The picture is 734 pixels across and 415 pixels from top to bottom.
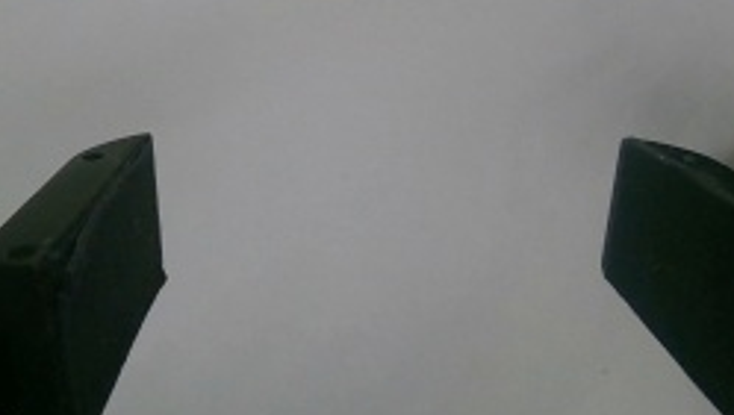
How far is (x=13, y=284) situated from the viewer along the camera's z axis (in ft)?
0.21

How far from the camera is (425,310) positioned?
0.832 feet

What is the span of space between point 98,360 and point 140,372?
0.13m

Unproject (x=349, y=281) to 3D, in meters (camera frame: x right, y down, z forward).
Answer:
(-0.007, 0.027, 0.242)

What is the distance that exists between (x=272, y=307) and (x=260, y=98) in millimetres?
82

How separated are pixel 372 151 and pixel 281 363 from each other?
0.09 metres

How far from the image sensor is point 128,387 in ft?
0.64

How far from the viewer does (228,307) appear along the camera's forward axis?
8.58 inches

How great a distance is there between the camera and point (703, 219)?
8.7cm

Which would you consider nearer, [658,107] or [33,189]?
[33,189]

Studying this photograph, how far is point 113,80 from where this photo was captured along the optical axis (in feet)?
0.73

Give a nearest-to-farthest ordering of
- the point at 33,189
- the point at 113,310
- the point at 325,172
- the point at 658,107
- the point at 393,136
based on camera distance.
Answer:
1. the point at 113,310
2. the point at 33,189
3. the point at 325,172
4. the point at 393,136
5. the point at 658,107

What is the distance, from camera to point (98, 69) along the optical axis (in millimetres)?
222

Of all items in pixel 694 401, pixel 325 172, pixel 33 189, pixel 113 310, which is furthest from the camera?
pixel 694 401

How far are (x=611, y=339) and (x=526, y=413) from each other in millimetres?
61

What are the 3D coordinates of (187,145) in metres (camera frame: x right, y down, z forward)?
(-0.066, -0.023, 0.229)

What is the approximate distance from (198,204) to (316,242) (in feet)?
0.15

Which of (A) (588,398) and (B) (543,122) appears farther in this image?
(B) (543,122)

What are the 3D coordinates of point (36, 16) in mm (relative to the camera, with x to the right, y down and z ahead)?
(-119, -69, 218)

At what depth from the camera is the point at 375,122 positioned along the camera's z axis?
0.27 metres

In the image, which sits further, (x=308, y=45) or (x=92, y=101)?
(x=308, y=45)

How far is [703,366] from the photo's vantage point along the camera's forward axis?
0.09 meters

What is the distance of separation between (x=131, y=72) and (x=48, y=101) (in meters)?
0.03
